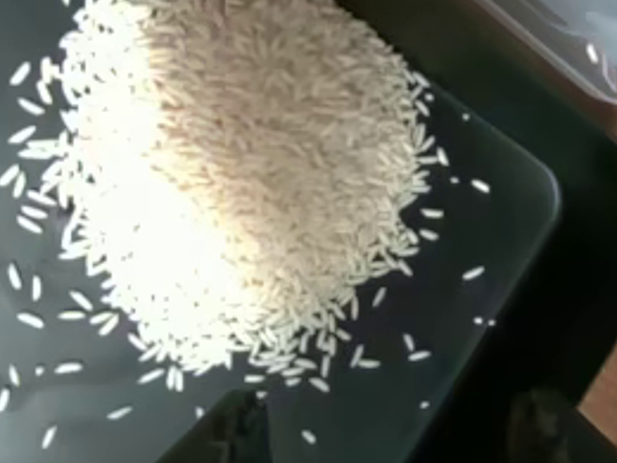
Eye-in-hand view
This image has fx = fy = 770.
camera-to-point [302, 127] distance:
0.210 metres
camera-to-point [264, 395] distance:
0.228 metres
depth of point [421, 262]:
0.230 metres
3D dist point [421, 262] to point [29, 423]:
0.114 metres
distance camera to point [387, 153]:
0.218 metres
